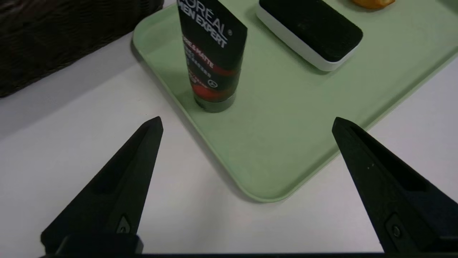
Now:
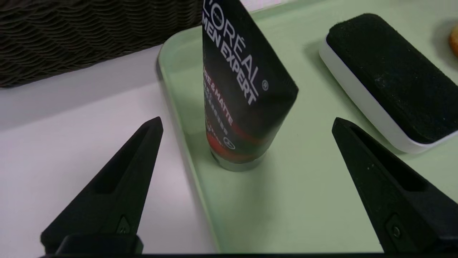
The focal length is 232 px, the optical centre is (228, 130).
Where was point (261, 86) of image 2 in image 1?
[227, 33]
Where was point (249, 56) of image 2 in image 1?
[216, 19]
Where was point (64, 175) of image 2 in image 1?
[88, 150]
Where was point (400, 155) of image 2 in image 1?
[325, 75]
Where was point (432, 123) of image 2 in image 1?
[337, 47]
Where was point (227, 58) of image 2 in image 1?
[202, 24]
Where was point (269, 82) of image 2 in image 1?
[232, 30]
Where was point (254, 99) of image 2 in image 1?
[225, 43]
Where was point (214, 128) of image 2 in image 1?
[199, 77]
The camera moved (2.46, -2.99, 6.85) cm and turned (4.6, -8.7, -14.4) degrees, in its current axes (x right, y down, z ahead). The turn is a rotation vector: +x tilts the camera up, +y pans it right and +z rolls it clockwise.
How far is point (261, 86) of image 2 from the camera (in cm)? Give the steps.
Same point in image 1: (227, 33)
Lens distortion: small
With the camera's turn undone = (227, 33) rotated by (-4.6, 8.7, 14.4) degrees = (283, 60)
Disparity in y = 60 − 86 = -26 px
Pixels from centre = 60 − 130 = -70 px
Depth = (focal length × move down − pixels from centre × move ahead) ÷ disparity = (232 × (-2.99) − (-70) × 6.85) ÷ (-26) = (-693.68 − (-479.5)) ÷ (-26) = -214.18 ÷ (-26) = 8.2 cm
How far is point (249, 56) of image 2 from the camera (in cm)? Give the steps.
Same point in image 1: (216, 19)
Lens distortion: small
With the camera's turn undone = (216, 19) rotated by (-4.6, 8.7, 14.4) degrees = (276, 45)
Disparity in x = 276 − 249 = 27 px
Pixels from centre = 276 − 228 = 48 px
Depth = (focal length × move right − pixels from centre × move ahead) ÷ disparity = (232 × 2.46 − 48 × 6.85) ÷ 27 = (570.72 − 328.8) ÷ 27 = 241.92 ÷ 27 = 9.0 cm
